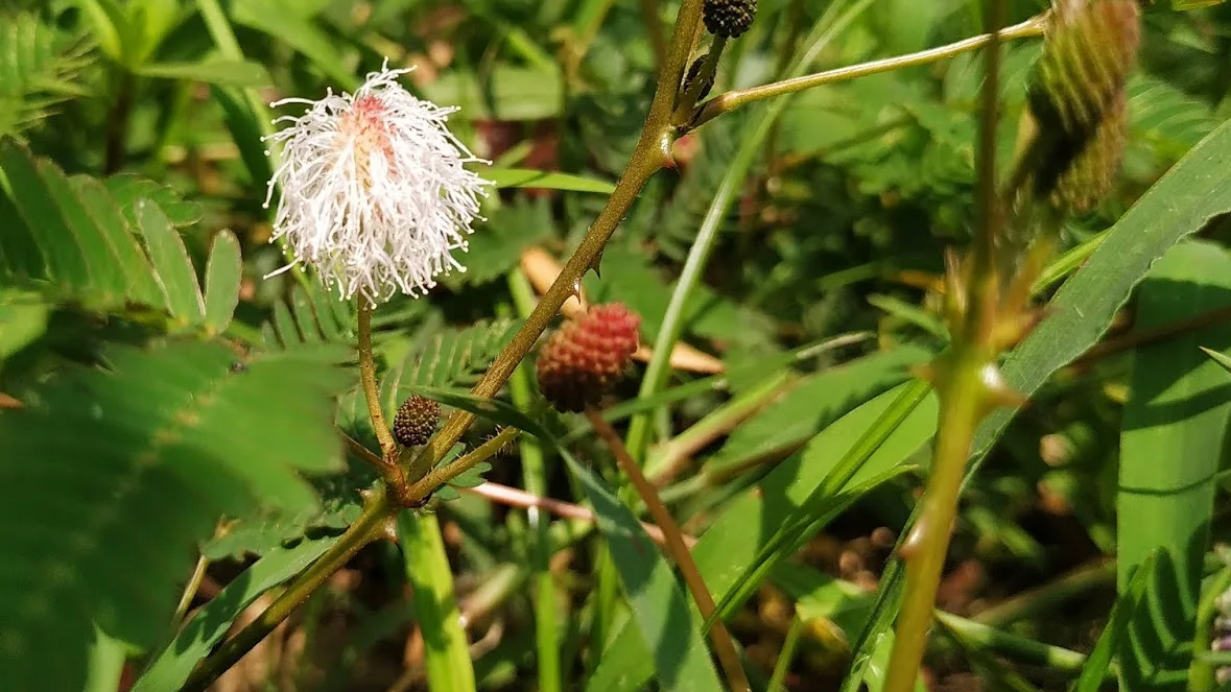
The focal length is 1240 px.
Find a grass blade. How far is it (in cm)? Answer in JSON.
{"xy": [665, 634], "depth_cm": 9.2}
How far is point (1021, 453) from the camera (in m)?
0.157
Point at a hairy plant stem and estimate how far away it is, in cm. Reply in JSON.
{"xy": [931, 545], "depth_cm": 7.8}
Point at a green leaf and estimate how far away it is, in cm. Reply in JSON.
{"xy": [1172, 483], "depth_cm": 11.4}
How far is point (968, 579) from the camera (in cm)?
15.8
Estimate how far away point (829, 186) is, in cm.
19.1
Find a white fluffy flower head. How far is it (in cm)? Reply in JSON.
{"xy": [375, 189], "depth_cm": 9.6}
